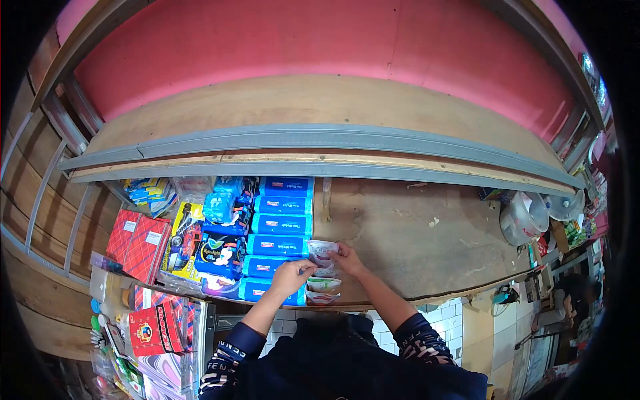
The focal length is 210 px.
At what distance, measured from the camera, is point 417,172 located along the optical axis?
308 mm

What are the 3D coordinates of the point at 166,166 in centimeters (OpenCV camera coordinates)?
(-27.5, -6.3, 31.3)

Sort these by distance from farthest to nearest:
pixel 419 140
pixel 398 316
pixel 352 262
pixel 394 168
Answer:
pixel 352 262, pixel 398 316, pixel 394 168, pixel 419 140

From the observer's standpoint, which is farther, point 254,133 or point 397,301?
point 397,301

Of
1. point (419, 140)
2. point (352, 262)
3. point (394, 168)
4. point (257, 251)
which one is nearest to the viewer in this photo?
point (419, 140)

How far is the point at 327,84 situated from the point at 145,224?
815mm

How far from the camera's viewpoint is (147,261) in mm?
532

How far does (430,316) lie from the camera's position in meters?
1.150

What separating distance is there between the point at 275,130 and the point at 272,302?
339 millimetres

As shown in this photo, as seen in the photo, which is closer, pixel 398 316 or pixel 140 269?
pixel 398 316

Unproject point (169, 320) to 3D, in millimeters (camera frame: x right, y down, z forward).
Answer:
(-445, 380, 439)

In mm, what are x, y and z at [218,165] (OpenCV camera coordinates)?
(-155, -56, 309)

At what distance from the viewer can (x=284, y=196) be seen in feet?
2.224

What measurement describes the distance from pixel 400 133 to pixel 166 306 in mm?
761

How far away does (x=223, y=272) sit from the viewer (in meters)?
0.483

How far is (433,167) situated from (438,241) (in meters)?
0.518

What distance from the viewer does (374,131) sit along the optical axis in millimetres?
249

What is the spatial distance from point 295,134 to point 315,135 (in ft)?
0.089

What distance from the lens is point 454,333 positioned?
105.1 cm

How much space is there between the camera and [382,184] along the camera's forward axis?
802 millimetres

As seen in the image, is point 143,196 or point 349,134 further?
point 143,196

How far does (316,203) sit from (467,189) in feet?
2.403

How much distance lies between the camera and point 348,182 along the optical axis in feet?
2.668
